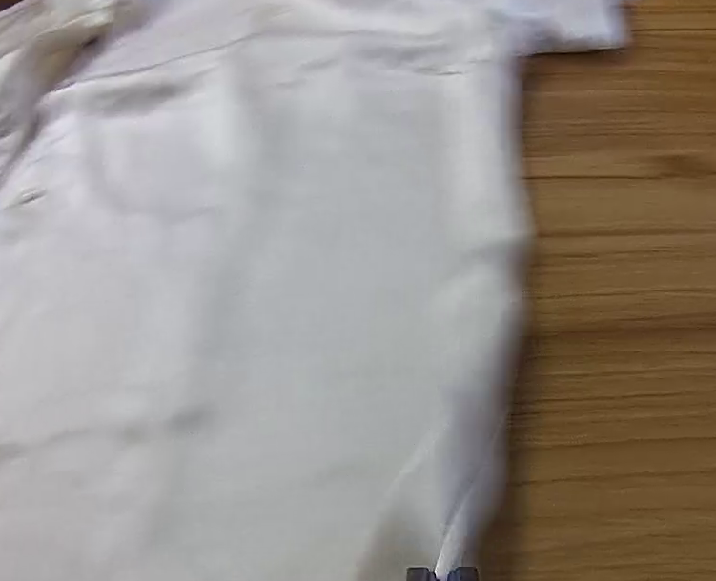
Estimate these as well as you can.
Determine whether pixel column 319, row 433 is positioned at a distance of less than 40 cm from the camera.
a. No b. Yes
b
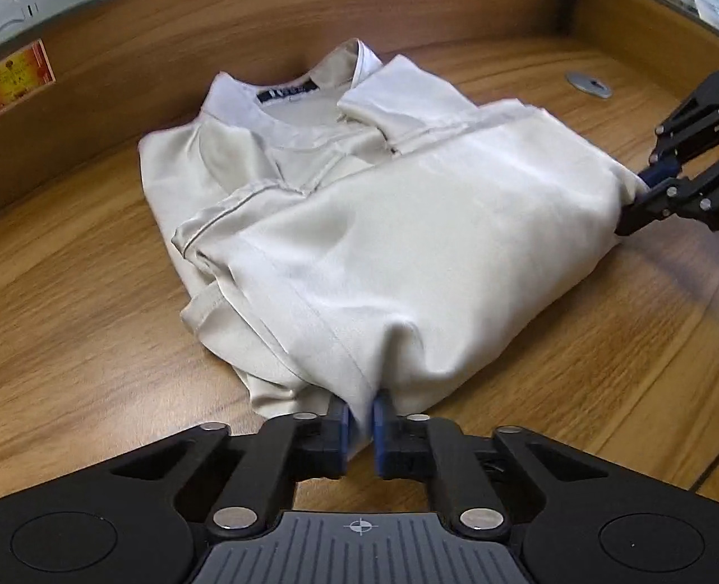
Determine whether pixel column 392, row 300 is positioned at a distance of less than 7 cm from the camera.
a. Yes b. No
b
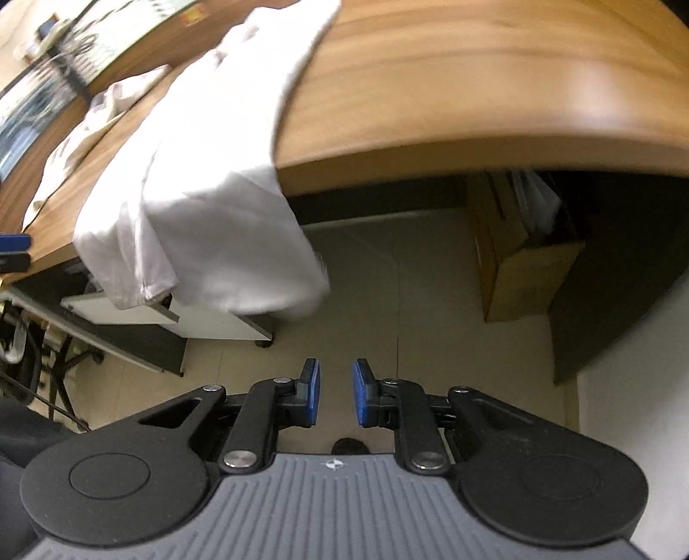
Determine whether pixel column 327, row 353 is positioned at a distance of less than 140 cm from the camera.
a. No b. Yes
b
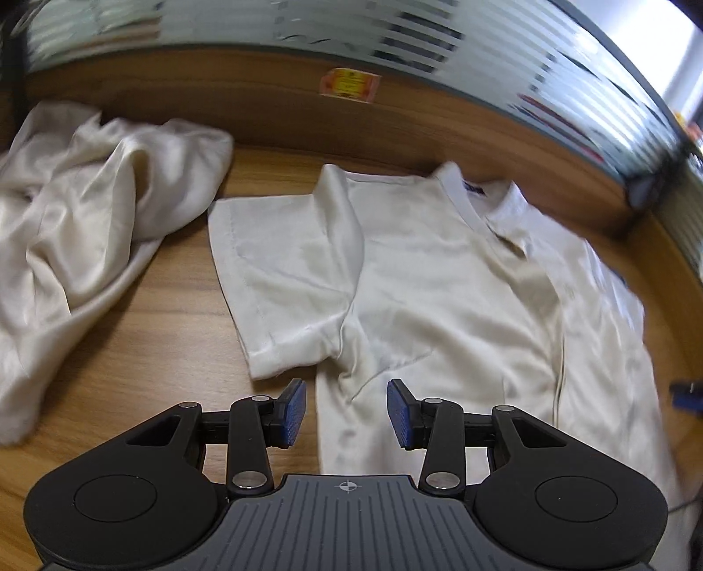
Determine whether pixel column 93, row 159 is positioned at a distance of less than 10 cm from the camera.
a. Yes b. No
b
